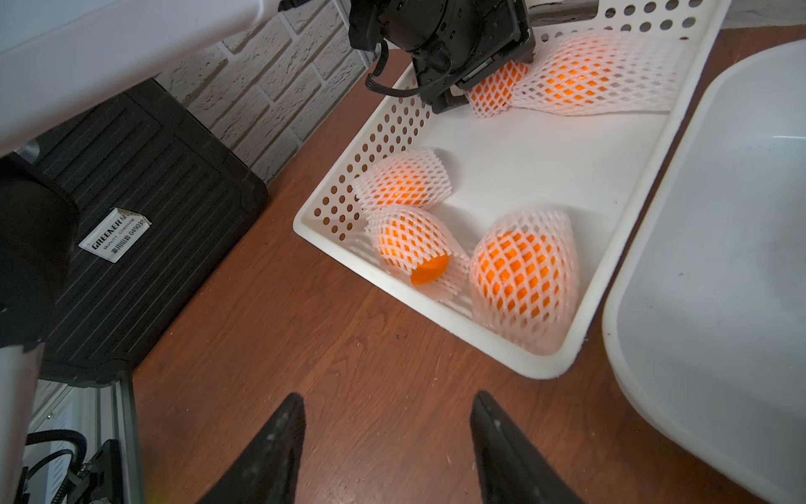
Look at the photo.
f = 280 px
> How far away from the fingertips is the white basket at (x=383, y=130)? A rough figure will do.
0.30 m
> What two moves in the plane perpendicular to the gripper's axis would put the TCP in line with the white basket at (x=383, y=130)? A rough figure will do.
left by 0.01 m, up by 0.05 m
